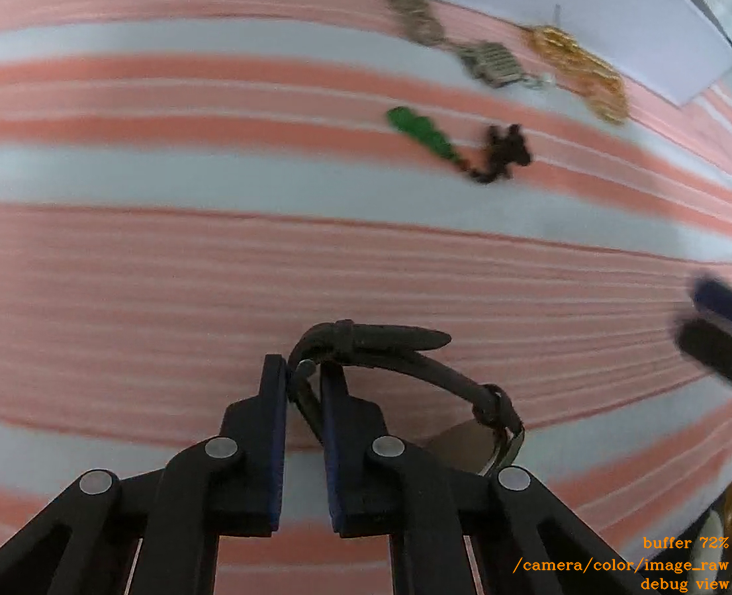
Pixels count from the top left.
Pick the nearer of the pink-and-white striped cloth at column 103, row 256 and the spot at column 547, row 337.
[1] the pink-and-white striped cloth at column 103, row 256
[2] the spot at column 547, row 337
1

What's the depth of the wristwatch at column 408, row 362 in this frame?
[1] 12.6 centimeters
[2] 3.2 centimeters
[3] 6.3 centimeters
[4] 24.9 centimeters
1

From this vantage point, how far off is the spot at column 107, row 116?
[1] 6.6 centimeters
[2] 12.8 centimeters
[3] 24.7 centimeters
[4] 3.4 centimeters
2

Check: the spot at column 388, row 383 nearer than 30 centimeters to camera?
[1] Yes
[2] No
1

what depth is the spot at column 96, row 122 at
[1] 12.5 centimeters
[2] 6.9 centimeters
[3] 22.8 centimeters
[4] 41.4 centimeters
1

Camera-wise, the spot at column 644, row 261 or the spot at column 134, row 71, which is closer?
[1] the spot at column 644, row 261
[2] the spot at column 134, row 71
2

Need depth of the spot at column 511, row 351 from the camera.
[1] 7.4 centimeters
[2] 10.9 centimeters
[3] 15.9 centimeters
3

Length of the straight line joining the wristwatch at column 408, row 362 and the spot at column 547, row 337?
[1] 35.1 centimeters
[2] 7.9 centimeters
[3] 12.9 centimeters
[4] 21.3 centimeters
2

